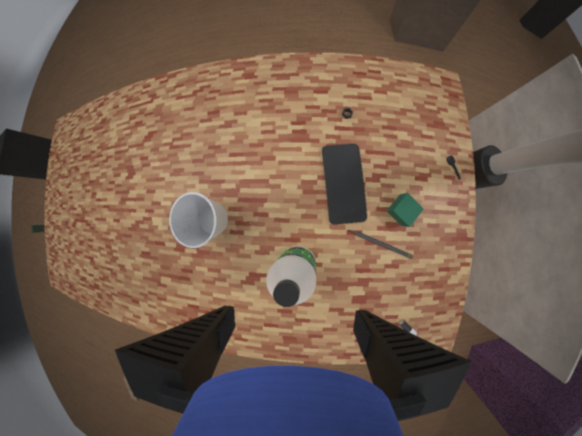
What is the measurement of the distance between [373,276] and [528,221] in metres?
0.462

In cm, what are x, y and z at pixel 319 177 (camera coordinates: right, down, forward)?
(5.2, -7.3, 40.8)

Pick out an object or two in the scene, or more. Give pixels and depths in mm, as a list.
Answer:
- key (452,163): 374 mm
- battery (407,327): 379 mm
- phone (344,183): 395 mm
- cup (196,220): 422 mm
- block (405,210): 352 mm
- nut (346,115): 390 mm

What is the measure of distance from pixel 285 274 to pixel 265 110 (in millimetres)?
318

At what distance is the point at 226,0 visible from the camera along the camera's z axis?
3.774ft

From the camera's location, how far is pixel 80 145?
48.2 cm

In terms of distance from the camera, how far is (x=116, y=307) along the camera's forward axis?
0.470m

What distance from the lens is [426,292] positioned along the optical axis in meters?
0.388

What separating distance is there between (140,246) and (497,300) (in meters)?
0.969

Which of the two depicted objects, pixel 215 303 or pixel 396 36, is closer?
pixel 215 303

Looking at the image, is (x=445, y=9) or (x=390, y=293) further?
(x=445, y=9)

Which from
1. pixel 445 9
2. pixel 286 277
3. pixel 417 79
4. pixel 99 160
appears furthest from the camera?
pixel 445 9

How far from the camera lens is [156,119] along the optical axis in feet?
1.459

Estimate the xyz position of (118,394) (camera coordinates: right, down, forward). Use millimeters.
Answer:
(-1731, 1776, 1343)

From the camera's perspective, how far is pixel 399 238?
393 millimetres

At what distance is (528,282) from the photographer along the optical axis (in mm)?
336

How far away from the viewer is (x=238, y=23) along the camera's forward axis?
3.745 feet

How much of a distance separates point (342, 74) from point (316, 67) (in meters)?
0.057
